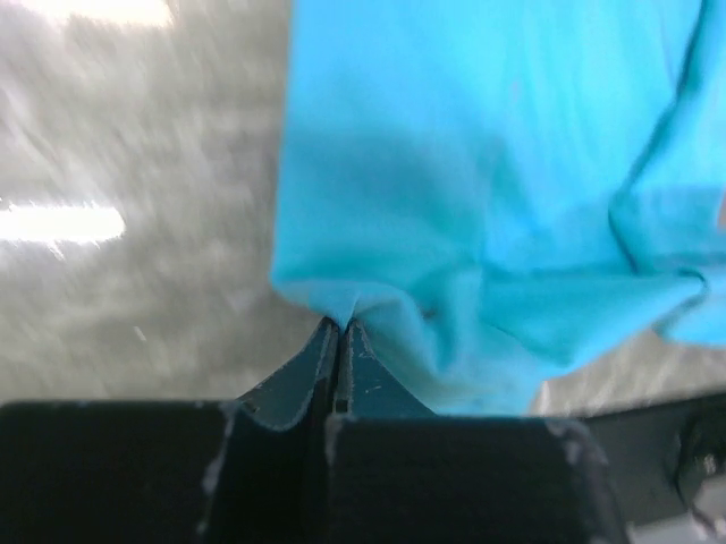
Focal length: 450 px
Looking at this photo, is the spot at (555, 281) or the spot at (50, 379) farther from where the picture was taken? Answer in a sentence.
Of the spot at (555, 281) and the spot at (50, 379), the camera is farther from the spot at (555, 281).
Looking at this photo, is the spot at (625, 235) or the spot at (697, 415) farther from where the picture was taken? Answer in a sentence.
Of the spot at (625, 235) and the spot at (697, 415), the camera is farther from the spot at (697, 415).
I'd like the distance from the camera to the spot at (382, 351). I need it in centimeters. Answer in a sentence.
In camera coordinates, the spot at (382, 351) has a depth of 17.4 cm.
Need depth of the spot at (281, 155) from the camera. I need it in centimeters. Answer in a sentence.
The distance from the camera to the spot at (281, 155) is 17.5 cm.
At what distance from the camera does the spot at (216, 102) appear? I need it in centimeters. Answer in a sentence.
The distance between the lens and the spot at (216, 102) is 16.1 cm.
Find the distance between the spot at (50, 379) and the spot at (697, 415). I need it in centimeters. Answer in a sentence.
The segment joining the spot at (50, 379) and the spot at (697, 415) has a length of 41.4 cm.
